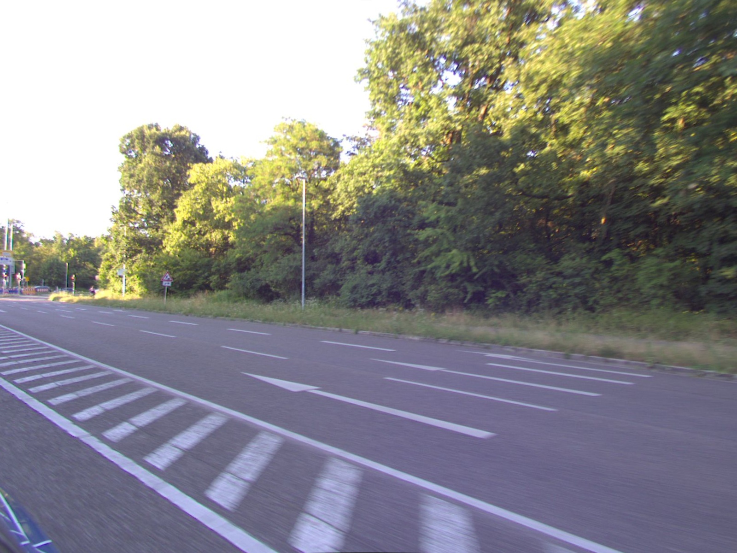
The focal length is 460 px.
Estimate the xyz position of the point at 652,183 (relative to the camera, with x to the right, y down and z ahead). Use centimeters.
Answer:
(1136, -362, 1832)

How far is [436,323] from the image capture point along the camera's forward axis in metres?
17.7

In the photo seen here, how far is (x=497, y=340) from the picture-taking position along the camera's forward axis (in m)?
14.1

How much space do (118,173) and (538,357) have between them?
60.3m

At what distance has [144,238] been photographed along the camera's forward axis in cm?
5317

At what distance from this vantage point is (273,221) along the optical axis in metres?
32.8

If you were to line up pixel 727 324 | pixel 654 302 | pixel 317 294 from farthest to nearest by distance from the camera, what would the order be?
1. pixel 317 294
2. pixel 654 302
3. pixel 727 324

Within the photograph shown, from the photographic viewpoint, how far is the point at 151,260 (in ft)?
176

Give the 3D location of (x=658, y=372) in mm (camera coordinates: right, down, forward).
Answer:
(6583, 2108, 10413)

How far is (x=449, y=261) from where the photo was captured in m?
21.0

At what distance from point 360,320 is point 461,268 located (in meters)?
5.15

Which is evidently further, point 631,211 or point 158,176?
point 158,176

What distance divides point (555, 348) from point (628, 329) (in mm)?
5223

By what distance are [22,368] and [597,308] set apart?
710 inches

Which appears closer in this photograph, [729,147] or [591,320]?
[729,147]

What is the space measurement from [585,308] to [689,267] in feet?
13.2

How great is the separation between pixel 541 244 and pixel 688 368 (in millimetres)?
14281

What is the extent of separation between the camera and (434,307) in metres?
23.4

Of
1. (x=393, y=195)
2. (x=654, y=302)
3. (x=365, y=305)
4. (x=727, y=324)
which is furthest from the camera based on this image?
(x=365, y=305)

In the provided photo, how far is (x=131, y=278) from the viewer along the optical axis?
5207cm

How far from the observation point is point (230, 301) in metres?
37.0

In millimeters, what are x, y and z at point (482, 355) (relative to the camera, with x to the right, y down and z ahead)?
(3095, 2094, 12521)

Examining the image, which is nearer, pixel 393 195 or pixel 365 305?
pixel 393 195
